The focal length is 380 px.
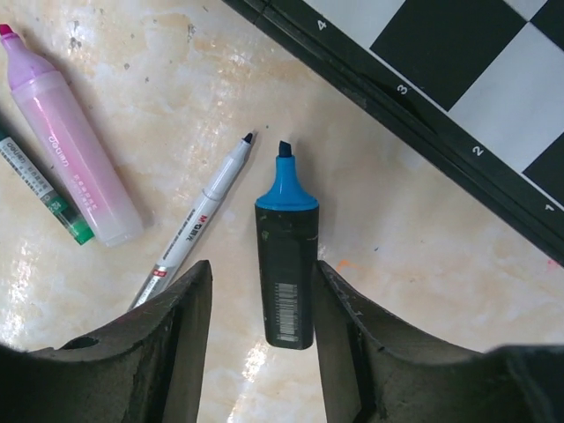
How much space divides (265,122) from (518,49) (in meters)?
0.094

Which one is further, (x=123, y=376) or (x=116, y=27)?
(x=116, y=27)

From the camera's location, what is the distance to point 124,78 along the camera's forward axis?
163 mm

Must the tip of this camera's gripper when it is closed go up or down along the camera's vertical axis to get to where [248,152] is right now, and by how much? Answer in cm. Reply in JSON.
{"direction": "up", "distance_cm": 4.7}

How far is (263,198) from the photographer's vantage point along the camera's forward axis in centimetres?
16.2

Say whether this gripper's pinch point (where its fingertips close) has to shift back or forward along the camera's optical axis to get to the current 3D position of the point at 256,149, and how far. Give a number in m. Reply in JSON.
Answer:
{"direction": "forward", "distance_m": 0.018}

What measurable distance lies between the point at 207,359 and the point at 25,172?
0.432 feet

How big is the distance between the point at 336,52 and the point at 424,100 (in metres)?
0.035

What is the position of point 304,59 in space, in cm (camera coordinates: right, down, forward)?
(0.8, -5.4, 13.5)

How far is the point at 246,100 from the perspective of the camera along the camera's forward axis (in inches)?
6.32

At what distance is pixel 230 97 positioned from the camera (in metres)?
0.161

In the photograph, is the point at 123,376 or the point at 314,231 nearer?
the point at 123,376

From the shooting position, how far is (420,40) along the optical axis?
0.128 meters

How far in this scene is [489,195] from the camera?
144mm

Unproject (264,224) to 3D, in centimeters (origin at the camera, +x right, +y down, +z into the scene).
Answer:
(-0.7, 0.5, 16.2)

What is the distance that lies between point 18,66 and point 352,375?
172 millimetres

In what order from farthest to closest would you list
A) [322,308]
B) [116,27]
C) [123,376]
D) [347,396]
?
[116,27] → [322,308] → [347,396] → [123,376]

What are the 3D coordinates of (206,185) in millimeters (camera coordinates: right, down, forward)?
(-35, -12, 175)

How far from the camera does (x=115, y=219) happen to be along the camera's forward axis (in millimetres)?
173

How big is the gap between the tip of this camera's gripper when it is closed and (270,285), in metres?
0.029

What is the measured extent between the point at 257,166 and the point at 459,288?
110 millimetres

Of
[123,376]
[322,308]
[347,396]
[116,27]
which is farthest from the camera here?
[116,27]

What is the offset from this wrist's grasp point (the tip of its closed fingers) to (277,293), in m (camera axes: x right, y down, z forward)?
(0.005, 0.016, 0.027)

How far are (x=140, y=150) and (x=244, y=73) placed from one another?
0.059 m

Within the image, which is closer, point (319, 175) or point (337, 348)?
point (337, 348)

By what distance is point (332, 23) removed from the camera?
0.424 ft

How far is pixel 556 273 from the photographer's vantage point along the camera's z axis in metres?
0.172
